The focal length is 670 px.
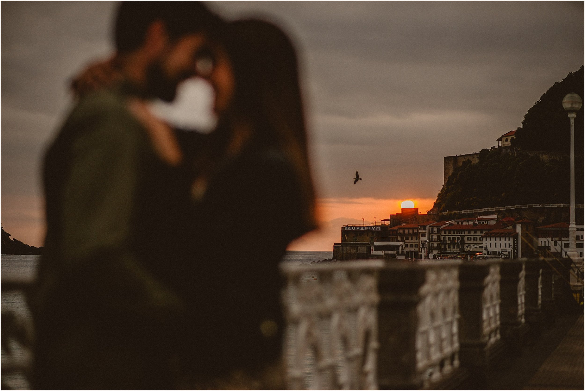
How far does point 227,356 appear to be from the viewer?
4.77ft

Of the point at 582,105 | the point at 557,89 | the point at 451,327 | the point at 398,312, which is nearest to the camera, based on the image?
the point at 398,312

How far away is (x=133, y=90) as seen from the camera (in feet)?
4.19

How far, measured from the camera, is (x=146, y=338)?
1261 millimetres

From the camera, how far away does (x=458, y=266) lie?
5523 mm

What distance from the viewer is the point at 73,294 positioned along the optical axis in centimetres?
121

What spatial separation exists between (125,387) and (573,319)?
39.9ft

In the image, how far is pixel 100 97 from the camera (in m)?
1.21

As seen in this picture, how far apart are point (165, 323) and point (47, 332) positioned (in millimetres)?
219

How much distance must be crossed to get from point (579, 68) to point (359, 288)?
6313 cm

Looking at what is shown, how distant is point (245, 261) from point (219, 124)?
285 millimetres

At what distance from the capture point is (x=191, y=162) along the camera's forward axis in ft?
4.41

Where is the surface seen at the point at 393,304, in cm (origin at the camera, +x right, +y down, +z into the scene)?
(56, 60, 371)

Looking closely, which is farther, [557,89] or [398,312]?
[557,89]

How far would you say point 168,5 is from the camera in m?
1.42

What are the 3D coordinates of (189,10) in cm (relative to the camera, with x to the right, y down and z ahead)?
(-22, -39, 143)

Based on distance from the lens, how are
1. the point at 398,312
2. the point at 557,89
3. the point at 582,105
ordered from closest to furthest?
the point at 398,312, the point at 582,105, the point at 557,89

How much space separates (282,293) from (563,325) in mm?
10640

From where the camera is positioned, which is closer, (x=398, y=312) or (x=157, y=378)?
(x=157, y=378)

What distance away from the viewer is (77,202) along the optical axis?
1.15 m

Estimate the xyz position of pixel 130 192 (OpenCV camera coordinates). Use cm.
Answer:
(-28, -1, 116)

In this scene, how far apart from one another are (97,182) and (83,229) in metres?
0.08
